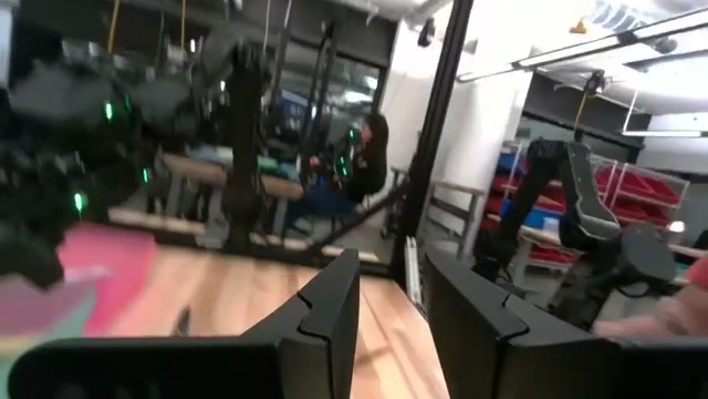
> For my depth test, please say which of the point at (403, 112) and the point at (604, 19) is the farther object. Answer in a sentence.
Of the point at (403, 112) and the point at (604, 19), the more distant from the viewpoint is the point at (403, 112).
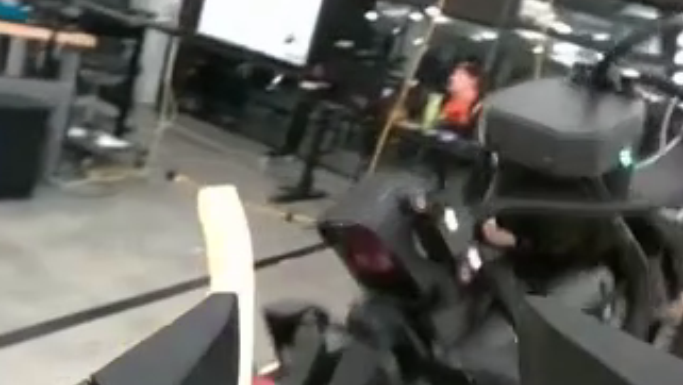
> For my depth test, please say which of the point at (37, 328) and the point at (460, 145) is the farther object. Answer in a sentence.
Of the point at (37, 328) and the point at (460, 145), the more distant from the viewpoint is the point at (460, 145).
